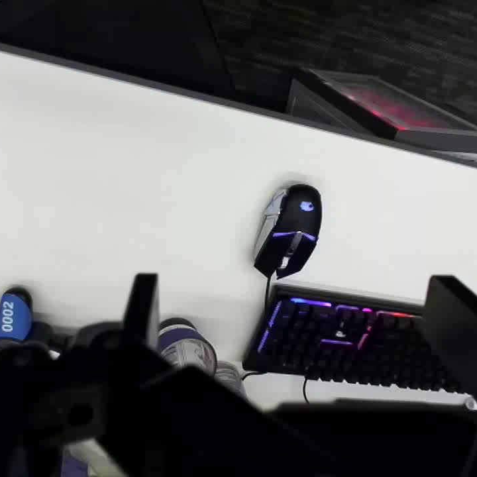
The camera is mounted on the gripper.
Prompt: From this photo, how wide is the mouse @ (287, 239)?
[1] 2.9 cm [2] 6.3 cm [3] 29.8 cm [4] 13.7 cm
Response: 2

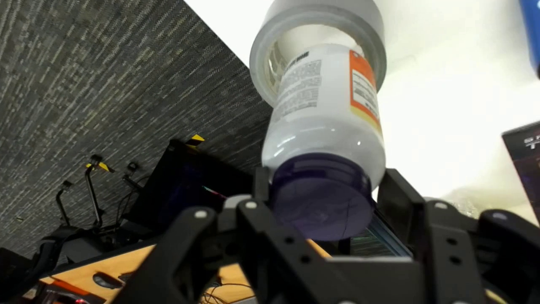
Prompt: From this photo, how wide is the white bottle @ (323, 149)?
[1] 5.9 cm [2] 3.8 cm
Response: 1

